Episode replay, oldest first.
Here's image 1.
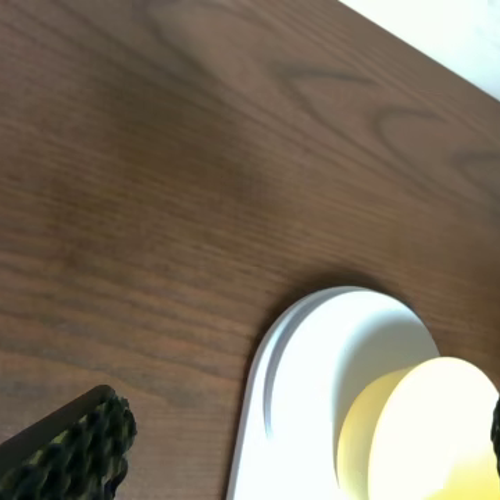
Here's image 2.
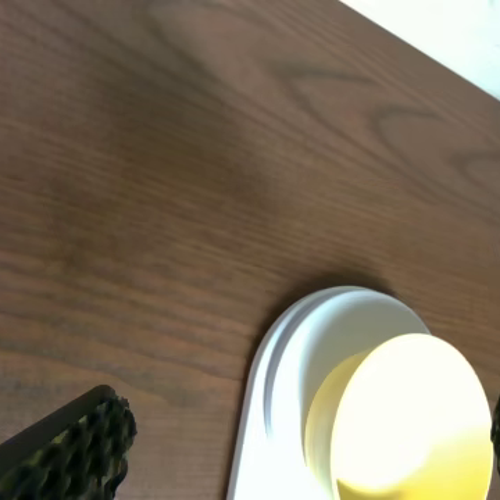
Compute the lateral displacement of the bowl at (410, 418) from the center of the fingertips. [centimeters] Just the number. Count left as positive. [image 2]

-6.1

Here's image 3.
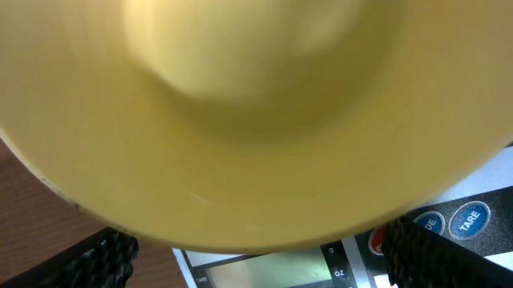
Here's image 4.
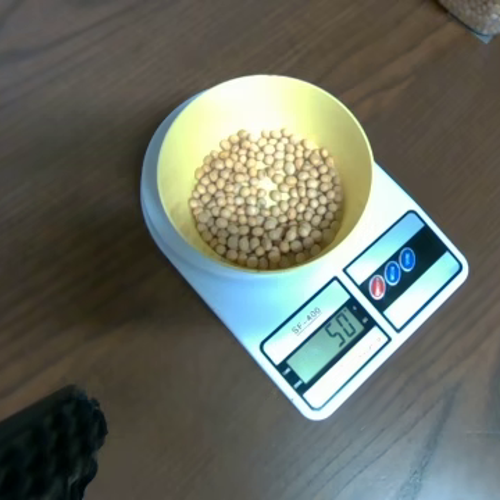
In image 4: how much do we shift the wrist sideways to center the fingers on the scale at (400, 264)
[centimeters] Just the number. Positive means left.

-5.9

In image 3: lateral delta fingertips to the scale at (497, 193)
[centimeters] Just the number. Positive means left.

-8.4

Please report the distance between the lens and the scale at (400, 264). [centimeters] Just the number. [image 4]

30.6

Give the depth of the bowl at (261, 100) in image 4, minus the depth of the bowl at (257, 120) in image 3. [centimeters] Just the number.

19.4

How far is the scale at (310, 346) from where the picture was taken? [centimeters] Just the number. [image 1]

27.1

